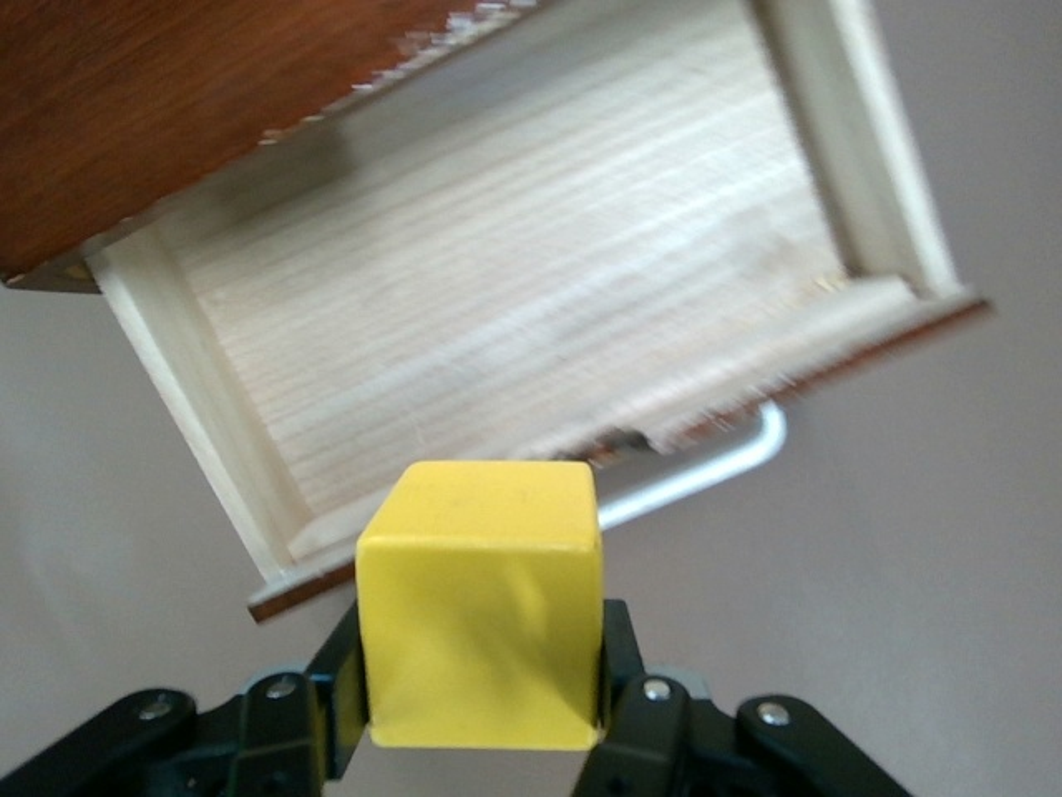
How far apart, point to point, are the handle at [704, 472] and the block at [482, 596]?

18.1 cm.

